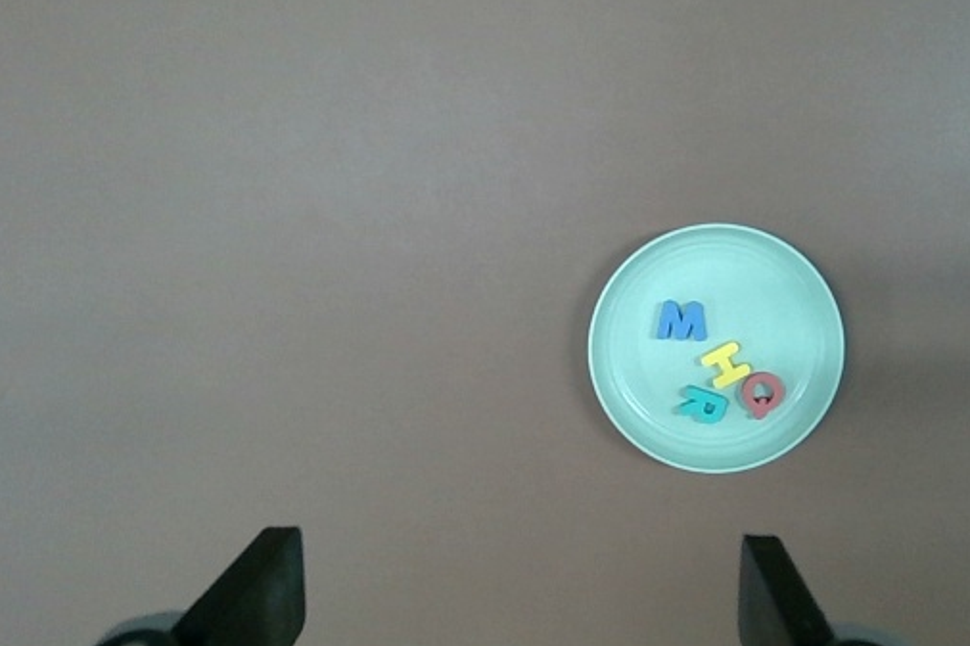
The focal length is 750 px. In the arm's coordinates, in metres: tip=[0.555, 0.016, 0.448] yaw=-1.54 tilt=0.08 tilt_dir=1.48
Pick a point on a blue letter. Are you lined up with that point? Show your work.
Blue letter: pixel (681, 323)
Spot straight below the gripper: (600, 326)
Offset right in the image ≈ 0.065 m
Offset up in the image ≈ 0.001 m
Image right, in the arm's axes = (cos(yaw), sin(yaw)) = (cos(-1.54), sin(-1.54)) = (0.031, -1.000)
Image up, in the arm's axes = (-sin(yaw), cos(yaw)) = (1.000, 0.031)
Move = offset right · image right + offset up · image up = 0.065 · (0.031, -1.000) + 0.001 · (1.000, 0.031) = (0.003, -0.065) m
Target = tip + move = (0.555, 0.016) + (0.003, -0.065) = (0.558, -0.049) m
Length of the move = √(0.003² + (-0.065)²) = 0.065 m
Lined up (within 0.02 m)? 0.065 ≥ 0.02, so no
